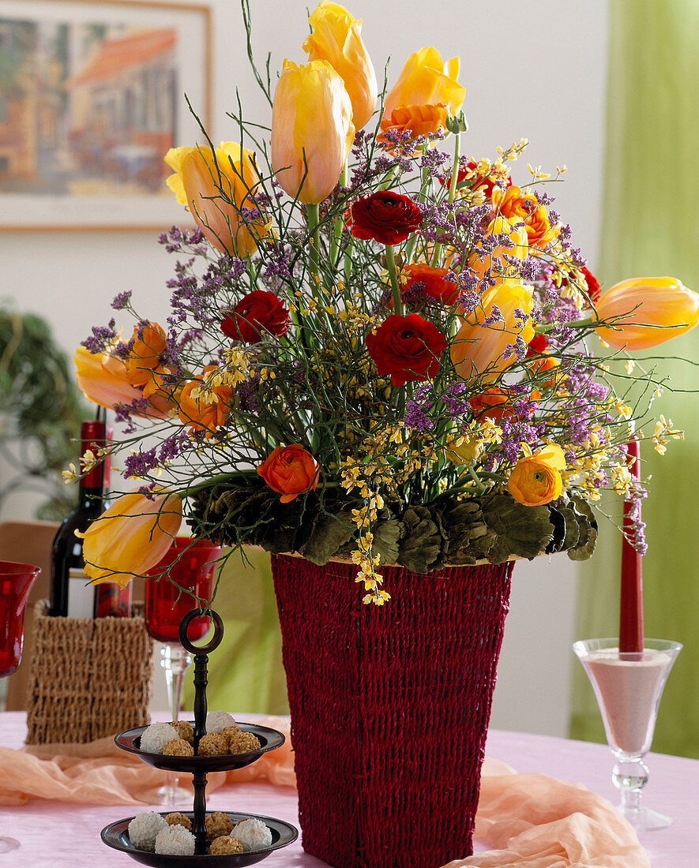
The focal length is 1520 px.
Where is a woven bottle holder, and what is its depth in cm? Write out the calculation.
Location: (87, 678)
Opposite edges: (29, 744), (140, 617)
Apparent span = √((140 - 29)² + (744 - 617)²) = 169 px
Physical span ≈ 13.8 cm
Depth = focal length · physical span / apparent span = 1520 · 13.8 / 169 = 124.1 cm
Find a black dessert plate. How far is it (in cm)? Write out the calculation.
Location: (202, 763)
Opposite edges: (117, 746), (282, 744)
Apparent span = √((282 - 117)² + (746 - 744)²) = 165 px
Physical span ≈ 10.6 cm
Depth = focal length · physical span / apparent span = 1520 · 10.6 / 165 = 97.6 cm
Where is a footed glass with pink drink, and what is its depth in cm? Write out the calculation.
Location: (629, 712)
Opposite edges: (617, 639), (639, 828)
Apparent span = √((639 - 617)² + (828 - 639)²) = 190 px
Physical span ≈ 14.2 cm
Depth = focal length · physical span / apparent span = 1520 · 14.2 / 190 = 113.6 cm
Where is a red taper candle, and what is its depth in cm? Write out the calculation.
Location: (631, 572)
Opposite edges: (629, 650), (633, 440)
Apparent span = √((633 - 629)² + (650 - 440)²) = 210 px
Physical span ≈ 15.7 cm
Depth = focal length · physical span / apparent span = 1520 · 15.7 / 210 = 113.6 cm
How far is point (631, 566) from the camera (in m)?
1.14
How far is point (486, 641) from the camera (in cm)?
102.1
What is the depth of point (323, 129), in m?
0.95
